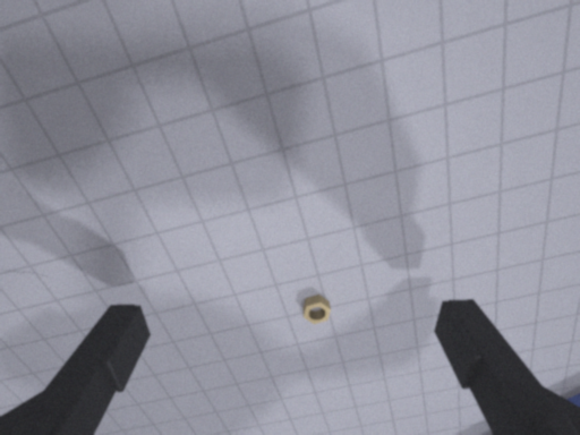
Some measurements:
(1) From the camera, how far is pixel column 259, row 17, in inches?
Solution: 3.2in.
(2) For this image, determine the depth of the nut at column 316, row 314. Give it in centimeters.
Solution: 12.5cm.
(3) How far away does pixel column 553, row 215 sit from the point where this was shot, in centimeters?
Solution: 11.0cm.
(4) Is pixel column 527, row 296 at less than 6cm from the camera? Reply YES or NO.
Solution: NO.
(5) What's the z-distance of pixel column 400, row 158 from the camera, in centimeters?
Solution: 10.0cm.
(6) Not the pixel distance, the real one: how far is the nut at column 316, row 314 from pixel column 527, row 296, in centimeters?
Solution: 8.4cm.
